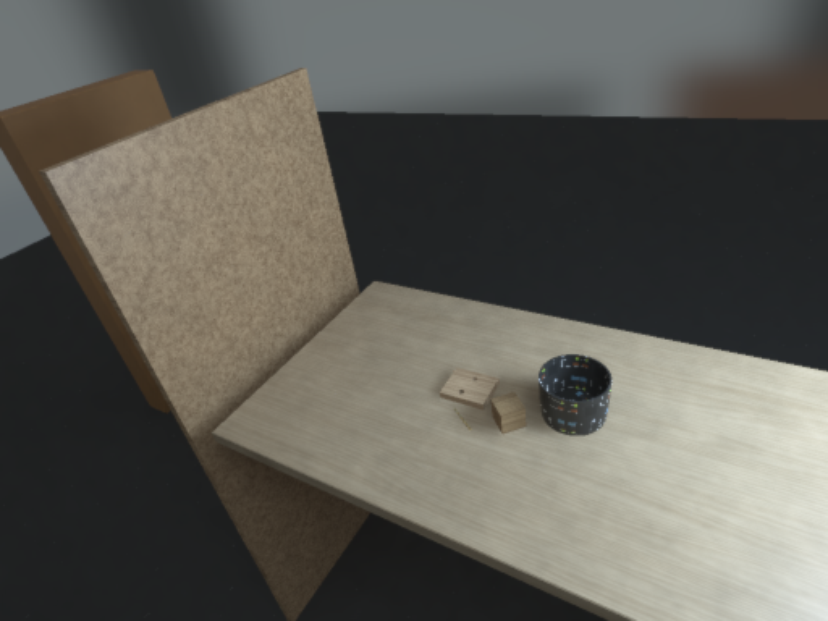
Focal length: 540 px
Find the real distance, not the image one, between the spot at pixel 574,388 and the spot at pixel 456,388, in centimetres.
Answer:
23
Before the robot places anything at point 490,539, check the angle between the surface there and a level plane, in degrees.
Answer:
0
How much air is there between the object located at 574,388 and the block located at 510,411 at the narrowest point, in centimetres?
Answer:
3
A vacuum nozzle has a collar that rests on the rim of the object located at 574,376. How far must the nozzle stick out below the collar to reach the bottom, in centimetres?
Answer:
9
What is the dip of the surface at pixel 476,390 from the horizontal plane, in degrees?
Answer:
0
